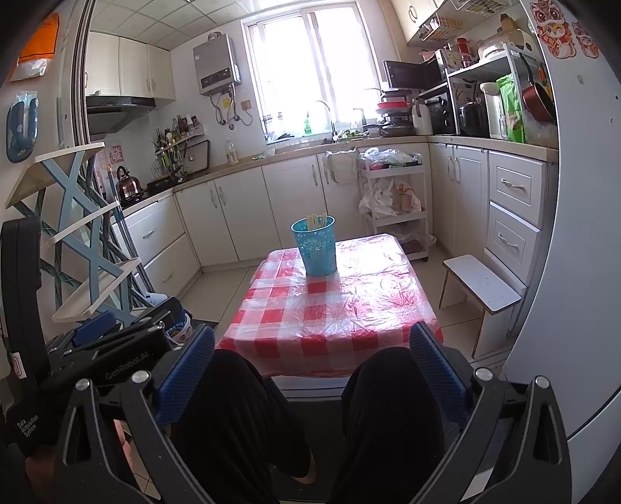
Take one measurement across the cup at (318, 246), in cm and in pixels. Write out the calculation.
Physical size ~ 10.8 cm
Edges: (298, 249), (335, 245)
Apparent size = sqrt((335 - 298)**2 + (249 - 245)**2) = 37 px
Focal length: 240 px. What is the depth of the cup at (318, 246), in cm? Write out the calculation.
Depth = focal length * physical size / apparent size = 240 * 10.8 / 37 = 70.1 cm
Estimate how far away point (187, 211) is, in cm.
164.5
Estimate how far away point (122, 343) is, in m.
0.102
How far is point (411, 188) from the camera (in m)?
1.382
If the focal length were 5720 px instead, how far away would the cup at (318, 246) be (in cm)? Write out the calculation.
Depth = focal length * physical size / apparent size = 5720 * 10.8 / 37 = 1669.6 cm
